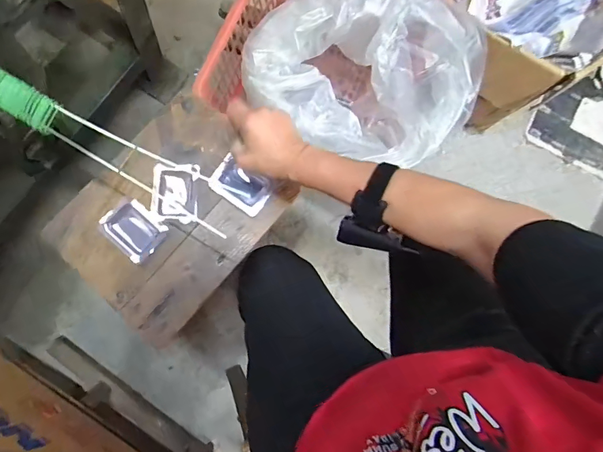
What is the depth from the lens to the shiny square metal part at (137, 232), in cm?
60.5
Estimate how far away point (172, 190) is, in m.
0.601
